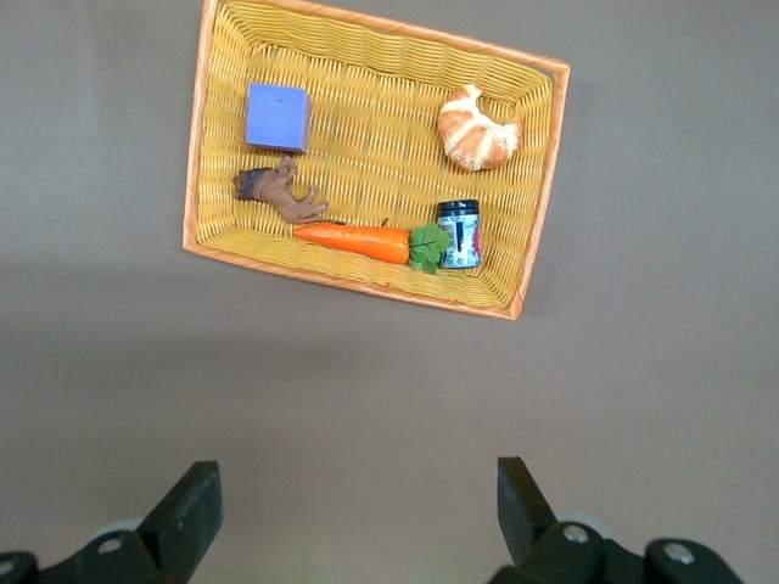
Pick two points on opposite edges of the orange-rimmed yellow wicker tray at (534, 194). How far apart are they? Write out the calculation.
Physical size ≈ 39.5 cm
Opposite edges: (192, 116), (548, 193)
Apparent size = √((548 - 192)² + (193 - 116)²) = 364 px
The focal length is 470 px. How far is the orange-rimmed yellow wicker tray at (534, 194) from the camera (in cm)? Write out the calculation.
Distance from the camera = focal length × physical size / apparent size = 470 × 39.5 / 364 = 51.0 cm
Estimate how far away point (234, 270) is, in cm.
59.2
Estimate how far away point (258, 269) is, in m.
0.534
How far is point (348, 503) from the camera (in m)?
0.644
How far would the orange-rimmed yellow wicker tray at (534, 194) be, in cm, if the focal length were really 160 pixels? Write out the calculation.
Distance from the camera = focal length × physical size / apparent size = 160 × 39.5 / 364 = 17.4 cm
